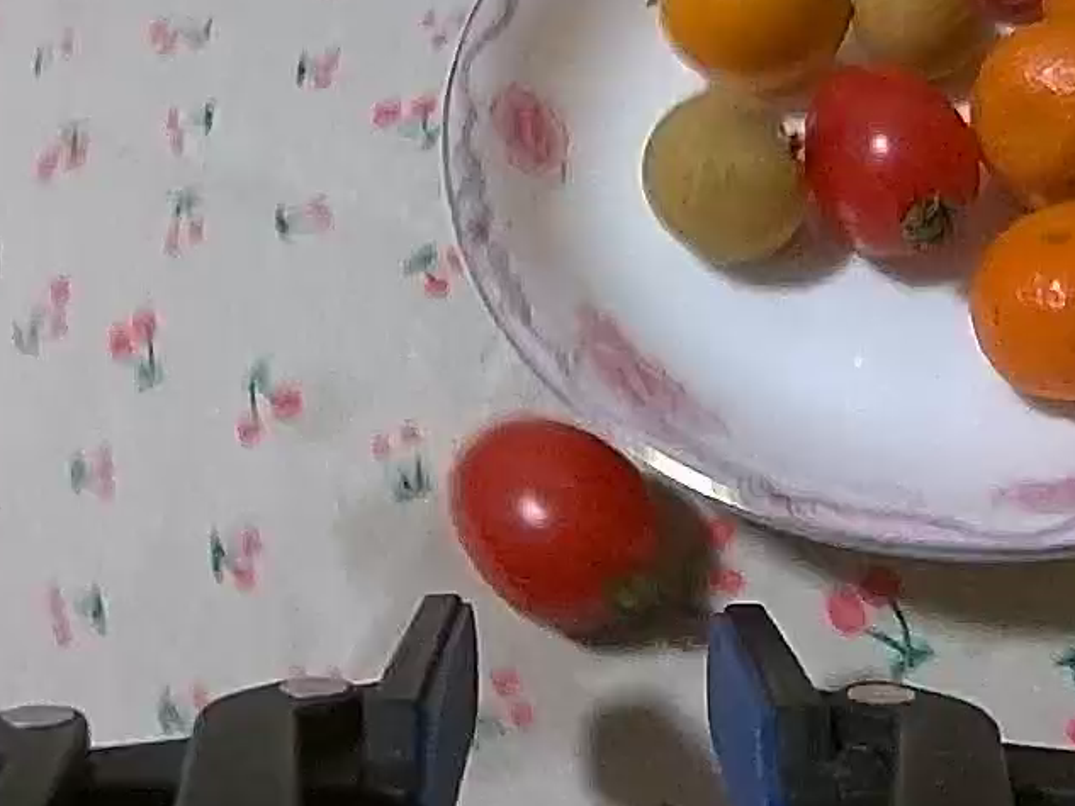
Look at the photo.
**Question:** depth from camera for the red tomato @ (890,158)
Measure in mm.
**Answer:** From the lens, the red tomato @ (890,158) is about 203mm away.

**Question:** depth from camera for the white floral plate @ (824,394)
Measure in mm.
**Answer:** From the lens, the white floral plate @ (824,394) is about 210mm away.

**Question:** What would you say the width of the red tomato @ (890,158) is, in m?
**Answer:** The true width of the red tomato @ (890,158) is 0.03m.

